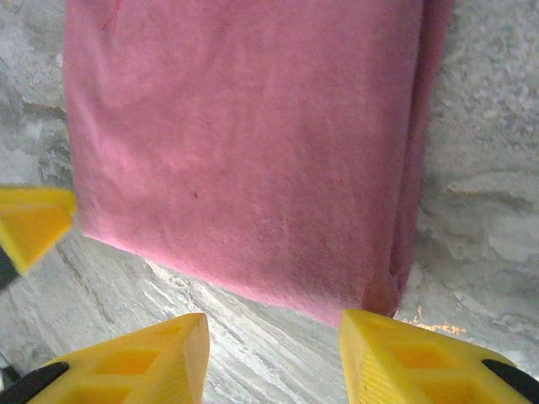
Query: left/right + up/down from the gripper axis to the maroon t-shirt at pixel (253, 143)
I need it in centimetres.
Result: left by 0.7 cm / up by 4.0 cm
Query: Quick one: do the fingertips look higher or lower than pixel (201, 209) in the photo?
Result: lower
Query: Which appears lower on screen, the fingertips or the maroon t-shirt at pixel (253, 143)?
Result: the fingertips
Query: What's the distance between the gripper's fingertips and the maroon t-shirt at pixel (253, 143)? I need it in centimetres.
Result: around 6.4 cm
